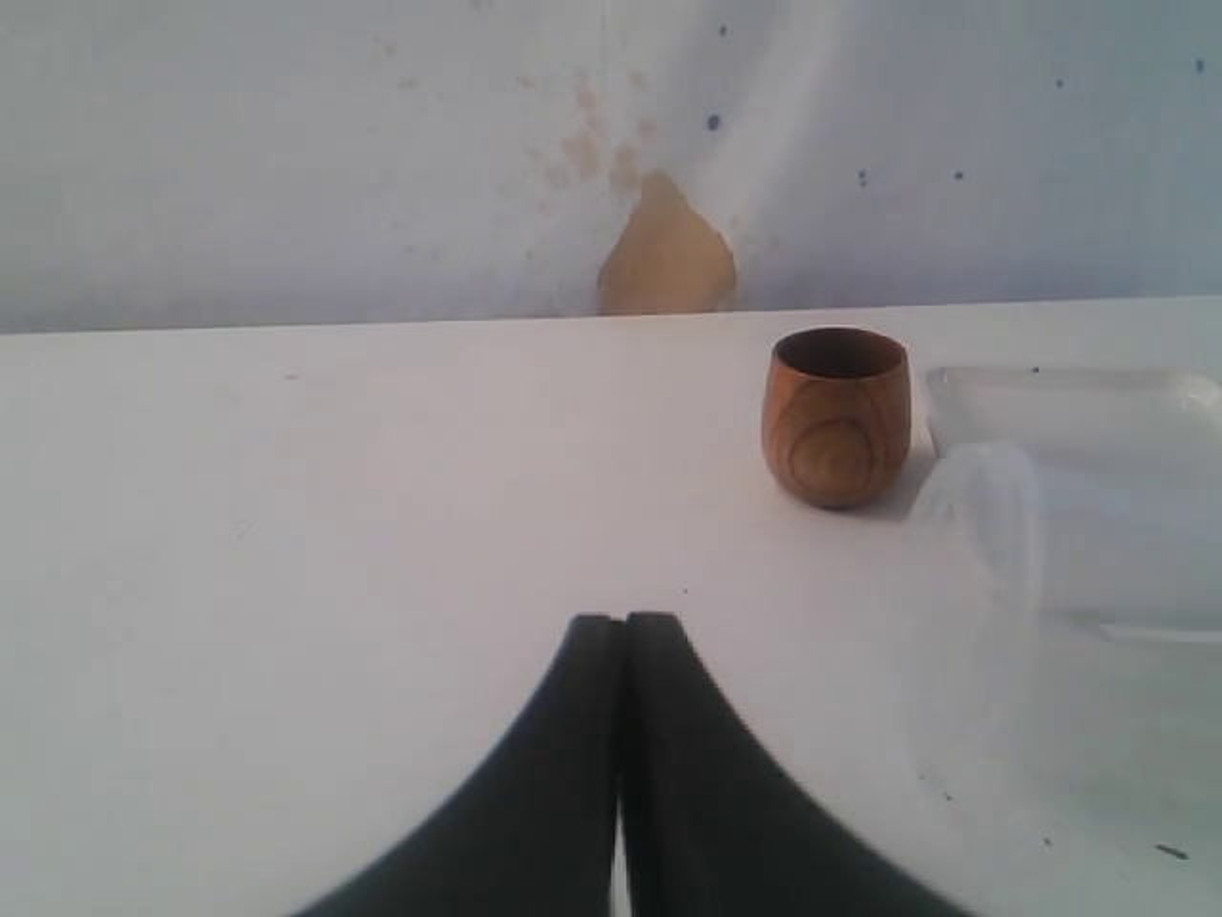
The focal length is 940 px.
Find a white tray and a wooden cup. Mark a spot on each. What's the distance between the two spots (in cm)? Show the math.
White tray: at (1138, 428), depth ≈ 46.1 cm
Wooden cup: at (837, 400), depth ≈ 38.6 cm
Gap in the image plane ≈ 16.4 cm
Depth gap = 46.1 − 38.6 = 7.5 cm
Straight-line distance = √(gap in the image plane² + depth gap²) = √(16.4² + 7.5²) = 18.0 cm
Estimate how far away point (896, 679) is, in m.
0.317
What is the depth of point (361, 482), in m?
0.454
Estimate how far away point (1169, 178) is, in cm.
58.7
